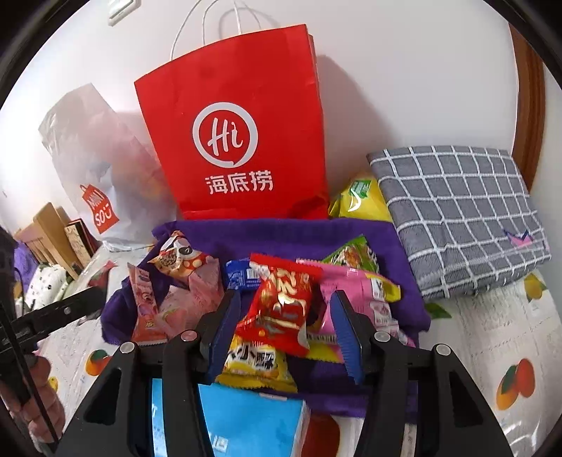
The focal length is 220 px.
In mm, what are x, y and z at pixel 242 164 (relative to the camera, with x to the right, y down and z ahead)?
(-52, -90, 247)

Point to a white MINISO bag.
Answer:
(95, 168)

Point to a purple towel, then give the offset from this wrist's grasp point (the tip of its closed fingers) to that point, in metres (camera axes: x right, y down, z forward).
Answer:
[281, 239], offset (-0.006, -0.037, 0.157)

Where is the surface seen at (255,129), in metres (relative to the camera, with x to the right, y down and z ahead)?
(-0.033, -0.121, 0.215)

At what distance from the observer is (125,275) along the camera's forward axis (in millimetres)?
292

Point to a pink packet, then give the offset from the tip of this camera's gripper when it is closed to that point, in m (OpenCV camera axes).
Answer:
(365, 295), offset (0.055, 0.003, 0.011)

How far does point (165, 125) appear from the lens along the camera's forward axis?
21.8cm

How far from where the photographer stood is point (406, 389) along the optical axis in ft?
0.15

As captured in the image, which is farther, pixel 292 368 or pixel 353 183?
pixel 353 183

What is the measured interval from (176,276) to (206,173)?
5.43 inches

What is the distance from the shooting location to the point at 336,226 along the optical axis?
0.26m

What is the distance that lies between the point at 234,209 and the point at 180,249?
103mm

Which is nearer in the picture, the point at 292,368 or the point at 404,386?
the point at 404,386

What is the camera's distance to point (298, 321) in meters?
0.14

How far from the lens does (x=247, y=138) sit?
22.4cm

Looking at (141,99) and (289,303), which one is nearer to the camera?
(289,303)

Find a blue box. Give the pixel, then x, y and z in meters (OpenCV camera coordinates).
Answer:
(246, 422), at (-0.023, 0.109, 0.094)

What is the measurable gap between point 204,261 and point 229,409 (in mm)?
164

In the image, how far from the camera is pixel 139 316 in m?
0.18

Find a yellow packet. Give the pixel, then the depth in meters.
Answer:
(256,366), 0.131 meters

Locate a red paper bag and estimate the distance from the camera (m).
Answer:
(239, 133), 0.221 m

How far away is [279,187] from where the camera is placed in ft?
0.86

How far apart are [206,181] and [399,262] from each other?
0.845ft
